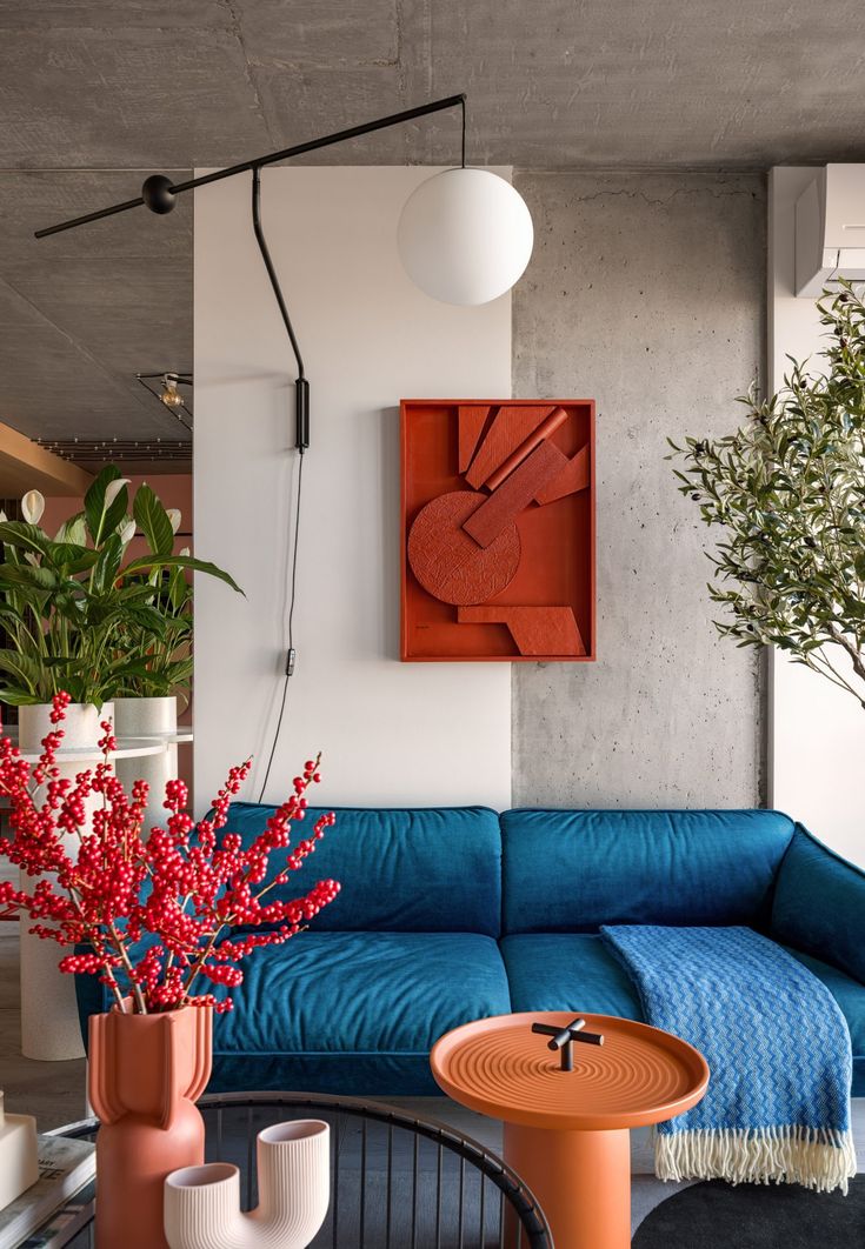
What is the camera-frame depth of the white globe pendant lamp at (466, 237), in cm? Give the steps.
Edges: (466, 167), (466, 307)
Physical size across the view ≈ 29.9 cm
Apparent size = 307 − 167 = 140 px
Focal length ≈ 990 px
Distance = focal length × physical size / apparent size = 990 × 29.9 / 140 = 211.4 cm
